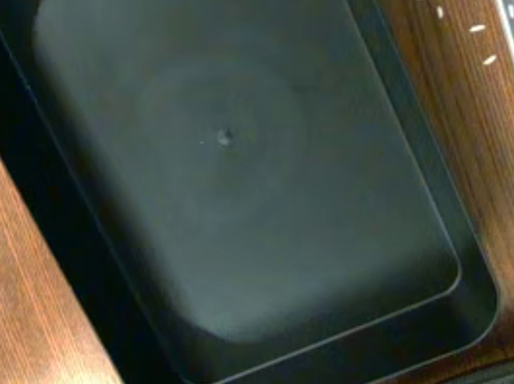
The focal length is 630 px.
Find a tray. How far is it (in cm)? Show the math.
Pixel: (152, 8)
Opposite edges: (35, 217), (392, 46)
Apparent span = √((392 − 35)² + (217 − 46)²) = 396 px
True span ≈ 19.3 cm
Distance = focal length × true span / apparent span = 630 × 19.3 / 396 = 30.7 cm
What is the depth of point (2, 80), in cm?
31.6
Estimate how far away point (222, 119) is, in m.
0.324
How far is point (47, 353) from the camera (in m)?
0.358
